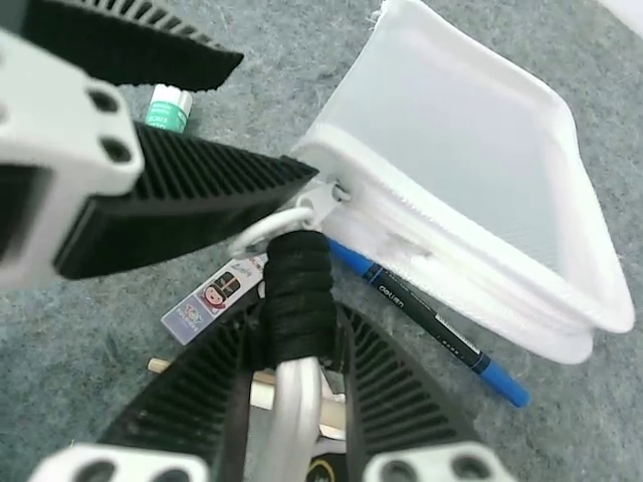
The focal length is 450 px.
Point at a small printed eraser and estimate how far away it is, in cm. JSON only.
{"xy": [226, 286], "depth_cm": 21.9}
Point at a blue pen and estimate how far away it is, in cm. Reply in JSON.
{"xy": [387, 283], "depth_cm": 23.7}
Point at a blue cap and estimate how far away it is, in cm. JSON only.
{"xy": [494, 376], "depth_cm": 22.5}
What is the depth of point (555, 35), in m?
0.34
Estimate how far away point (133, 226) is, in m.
0.08
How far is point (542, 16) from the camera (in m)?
0.34
